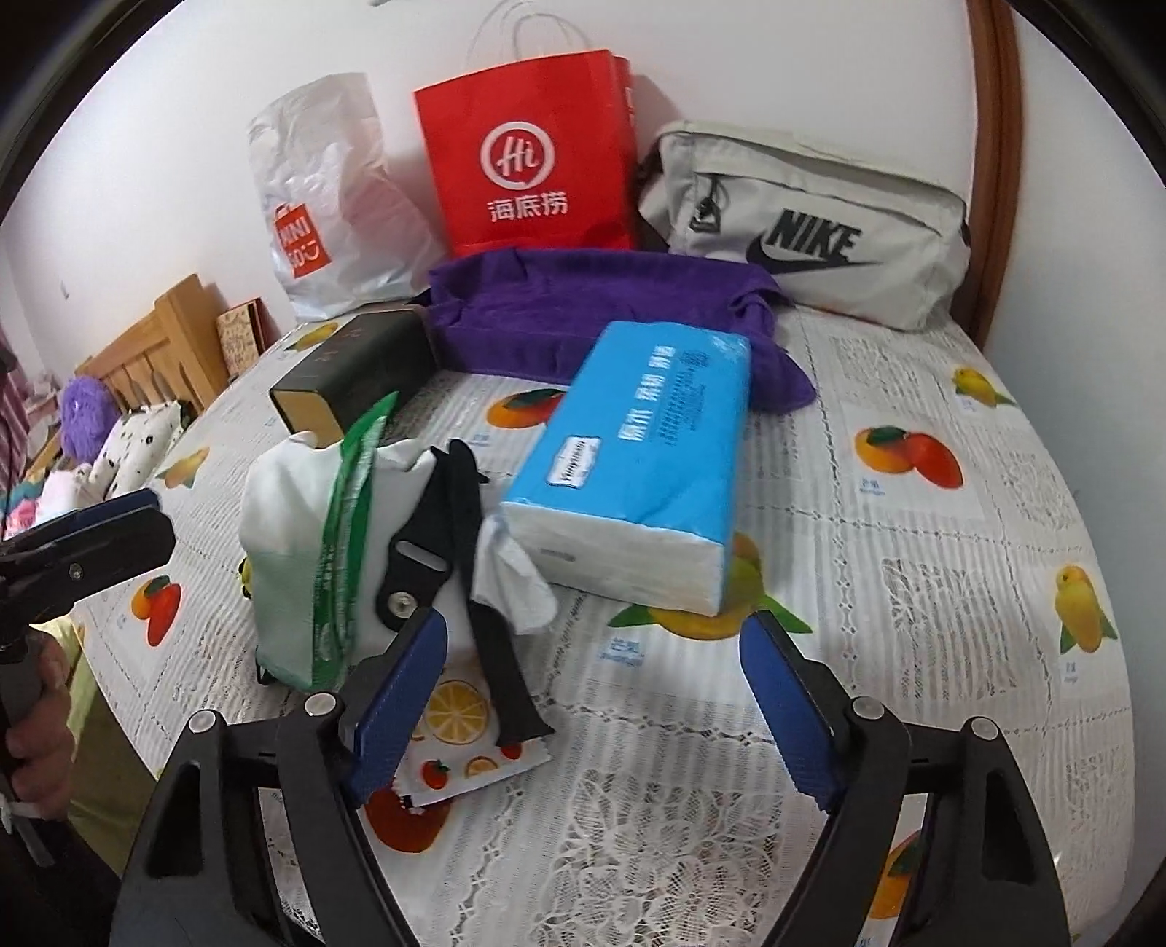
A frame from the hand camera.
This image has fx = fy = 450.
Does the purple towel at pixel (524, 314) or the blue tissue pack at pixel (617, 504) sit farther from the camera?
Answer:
That's the purple towel.
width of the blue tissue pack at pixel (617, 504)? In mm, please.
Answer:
83 millimeters or so.
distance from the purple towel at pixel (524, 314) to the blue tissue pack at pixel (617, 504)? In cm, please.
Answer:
Somewhere around 31.1 centimeters.
